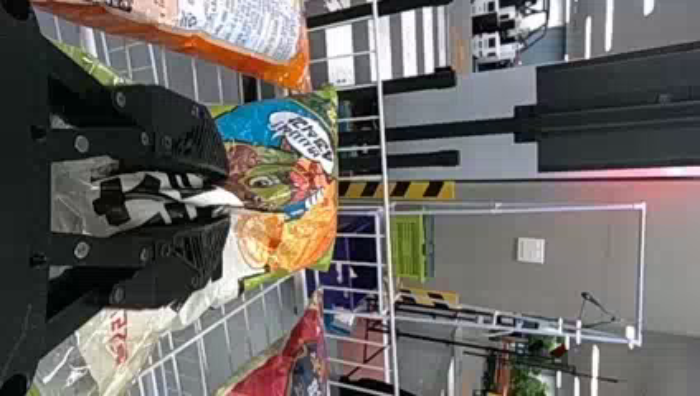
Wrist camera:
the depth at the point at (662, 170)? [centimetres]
158.8cm
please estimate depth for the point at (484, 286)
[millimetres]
1920mm
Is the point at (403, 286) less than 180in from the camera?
yes
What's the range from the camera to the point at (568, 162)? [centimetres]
112.8cm
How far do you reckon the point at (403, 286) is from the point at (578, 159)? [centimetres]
125.5cm
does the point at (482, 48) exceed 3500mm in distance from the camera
yes
